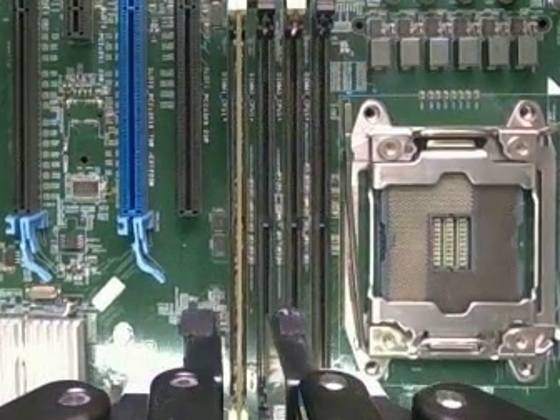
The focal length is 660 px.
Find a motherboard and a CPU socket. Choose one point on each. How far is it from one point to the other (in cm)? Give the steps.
Motherboard: at (250, 87), depth ~ 24.3 cm
CPU socket: at (454, 262), depth ~ 23.8 cm
Offset across the image ~ 9.8 cm
Depth offset = 24.3 - 23.8 = 0.5 cm
Straight-line distance = sqrt(offset across the image**2 + depth offset**2) = sqrt(9.8**2 + 0.5**2) = 9.8 cm
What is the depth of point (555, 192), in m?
0.238
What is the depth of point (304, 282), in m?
0.242
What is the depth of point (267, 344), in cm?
24.2
